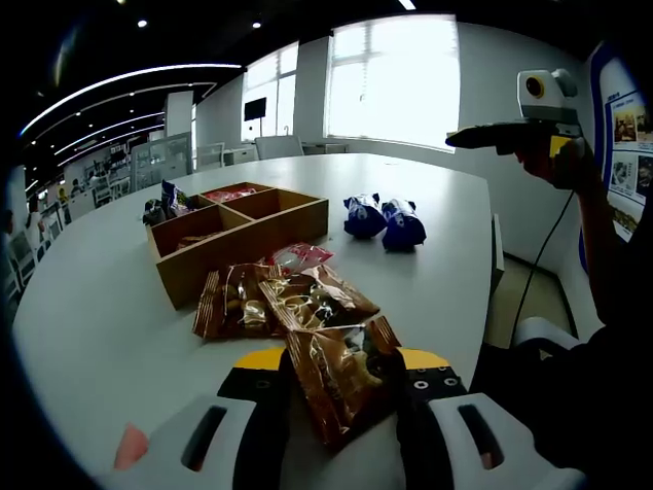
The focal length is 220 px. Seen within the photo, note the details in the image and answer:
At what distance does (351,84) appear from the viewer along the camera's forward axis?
2.184m

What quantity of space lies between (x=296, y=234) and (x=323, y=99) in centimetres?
298.1

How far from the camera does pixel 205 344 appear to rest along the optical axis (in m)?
0.122

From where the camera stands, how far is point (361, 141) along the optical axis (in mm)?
2397

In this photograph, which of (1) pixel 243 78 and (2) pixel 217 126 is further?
(2) pixel 217 126

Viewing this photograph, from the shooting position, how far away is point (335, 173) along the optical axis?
72.5 cm

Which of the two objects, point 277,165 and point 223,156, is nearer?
point 277,165

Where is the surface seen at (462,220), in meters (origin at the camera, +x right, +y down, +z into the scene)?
(0.260, -0.048, 0.354)

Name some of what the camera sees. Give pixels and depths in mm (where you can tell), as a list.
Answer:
- round white table (110,308)
- wooden divided box (266,232): 205 mm
- pink candy packet (302,255): 193 mm

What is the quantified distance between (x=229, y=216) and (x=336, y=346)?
0.639 ft

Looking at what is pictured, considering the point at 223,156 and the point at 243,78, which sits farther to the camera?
the point at 243,78

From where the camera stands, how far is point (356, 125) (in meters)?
2.391

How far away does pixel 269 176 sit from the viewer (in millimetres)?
661

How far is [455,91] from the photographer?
1.479 m

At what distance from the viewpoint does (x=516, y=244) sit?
5.123ft

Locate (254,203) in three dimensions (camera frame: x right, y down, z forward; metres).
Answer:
(-0.103, -0.060, 0.293)

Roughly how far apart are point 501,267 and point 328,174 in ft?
1.883

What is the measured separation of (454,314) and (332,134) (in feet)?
9.679
